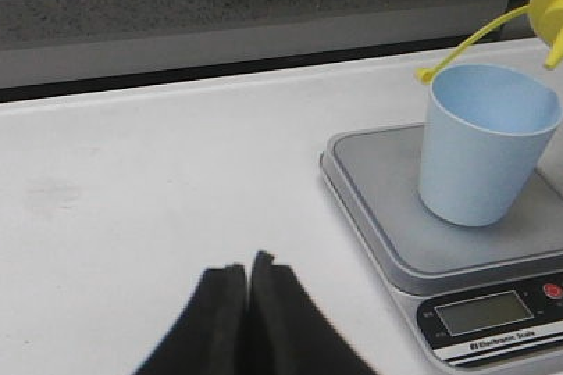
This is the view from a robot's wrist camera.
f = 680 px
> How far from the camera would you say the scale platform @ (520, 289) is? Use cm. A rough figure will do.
42 cm.
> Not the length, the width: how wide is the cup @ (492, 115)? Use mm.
Close to 70 mm.
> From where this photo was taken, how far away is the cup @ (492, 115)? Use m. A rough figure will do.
About 0.44 m from the camera.
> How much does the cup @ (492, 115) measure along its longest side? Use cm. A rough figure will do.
around 10 cm
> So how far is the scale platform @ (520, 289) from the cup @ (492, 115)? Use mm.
Looks like 110 mm.
